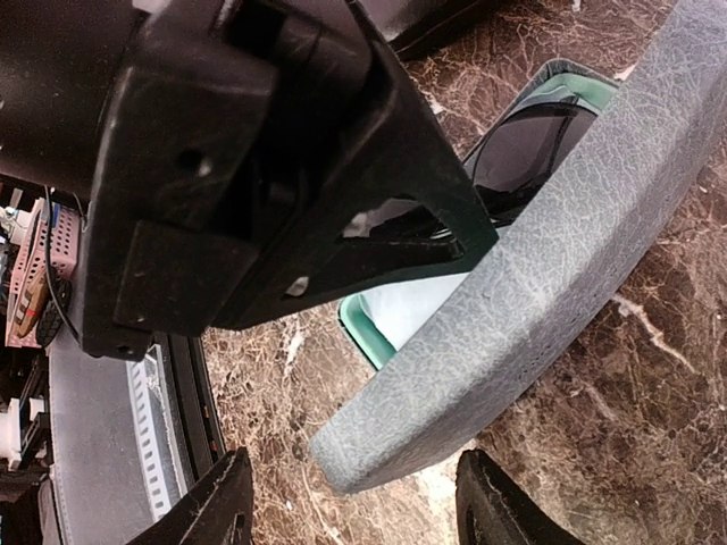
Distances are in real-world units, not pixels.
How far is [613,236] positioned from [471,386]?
1.58 inches

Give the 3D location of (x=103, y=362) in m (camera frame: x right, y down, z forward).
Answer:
(-0.278, 0.100, 0.368)

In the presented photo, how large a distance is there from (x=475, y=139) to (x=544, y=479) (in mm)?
155

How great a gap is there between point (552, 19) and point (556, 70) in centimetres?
5.5

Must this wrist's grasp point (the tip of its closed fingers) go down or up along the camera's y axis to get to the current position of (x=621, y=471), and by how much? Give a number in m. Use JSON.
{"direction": "down", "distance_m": 0.020}

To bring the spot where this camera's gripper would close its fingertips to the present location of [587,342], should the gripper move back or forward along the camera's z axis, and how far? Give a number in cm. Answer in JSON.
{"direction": "forward", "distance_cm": 3.3}

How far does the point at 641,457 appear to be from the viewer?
0.338 ft

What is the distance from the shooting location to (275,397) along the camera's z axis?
0.210 metres

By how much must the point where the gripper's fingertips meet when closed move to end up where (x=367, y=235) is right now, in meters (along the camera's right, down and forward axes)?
(0.003, -0.062, 0.009)

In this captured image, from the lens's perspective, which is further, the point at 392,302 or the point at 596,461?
the point at 392,302

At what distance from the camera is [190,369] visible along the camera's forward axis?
0.878 feet

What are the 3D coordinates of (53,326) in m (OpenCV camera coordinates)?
(-0.489, 0.087, 0.505)

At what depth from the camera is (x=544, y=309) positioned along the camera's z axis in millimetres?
66

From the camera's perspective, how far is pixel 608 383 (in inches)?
4.66

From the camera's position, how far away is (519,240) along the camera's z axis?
0.071 metres

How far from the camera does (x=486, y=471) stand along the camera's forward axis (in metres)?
0.078

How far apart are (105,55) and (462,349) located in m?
0.079

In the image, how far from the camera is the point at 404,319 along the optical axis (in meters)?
0.166

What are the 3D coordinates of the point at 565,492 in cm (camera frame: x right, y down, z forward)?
(8.0, 8.2, 11.6)

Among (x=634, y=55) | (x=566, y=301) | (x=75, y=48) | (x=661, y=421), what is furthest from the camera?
(x=634, y=55)

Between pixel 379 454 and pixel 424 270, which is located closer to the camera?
pixel 379 454

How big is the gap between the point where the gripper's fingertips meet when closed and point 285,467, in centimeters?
12.0

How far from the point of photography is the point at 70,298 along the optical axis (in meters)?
0.507

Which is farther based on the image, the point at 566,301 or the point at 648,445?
the point at 648,445

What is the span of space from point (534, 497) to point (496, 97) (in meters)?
0.183

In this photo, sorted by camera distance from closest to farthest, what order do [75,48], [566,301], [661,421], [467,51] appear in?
[75,48] → [566,301] → [661,421] → [467,51]

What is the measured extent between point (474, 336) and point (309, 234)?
0.037 metres
